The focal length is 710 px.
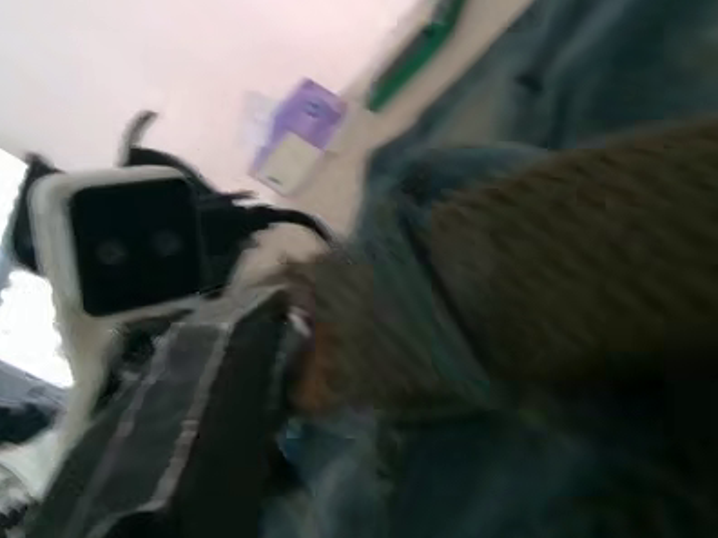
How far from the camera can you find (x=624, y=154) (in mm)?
74

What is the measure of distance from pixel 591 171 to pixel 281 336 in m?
0.049

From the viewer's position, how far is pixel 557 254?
0.254 feet

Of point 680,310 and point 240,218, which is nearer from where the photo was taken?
point 680,310

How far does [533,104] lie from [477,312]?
26.3cm

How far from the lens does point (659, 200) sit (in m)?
0.071

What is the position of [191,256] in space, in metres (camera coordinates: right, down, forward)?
(-0.051, -0.004, 0.227)

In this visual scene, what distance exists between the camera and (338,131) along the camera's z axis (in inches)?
33.82

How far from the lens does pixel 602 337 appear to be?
76mm

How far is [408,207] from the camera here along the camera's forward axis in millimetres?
94

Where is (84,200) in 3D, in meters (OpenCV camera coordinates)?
(-0.078, -0.020, 0.213)

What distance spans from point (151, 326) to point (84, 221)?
0.118 ft

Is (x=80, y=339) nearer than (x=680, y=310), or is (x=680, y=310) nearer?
(x=680, y=310)

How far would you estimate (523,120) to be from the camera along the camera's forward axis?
331mm

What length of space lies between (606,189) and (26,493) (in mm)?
254

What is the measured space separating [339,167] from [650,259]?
2.277ft

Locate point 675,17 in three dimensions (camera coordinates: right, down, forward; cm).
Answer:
(12.3, -9.8, 26.0)

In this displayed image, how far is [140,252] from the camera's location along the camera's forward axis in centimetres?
22.0

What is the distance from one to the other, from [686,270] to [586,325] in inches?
0.49

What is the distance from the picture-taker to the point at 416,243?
9.1cm
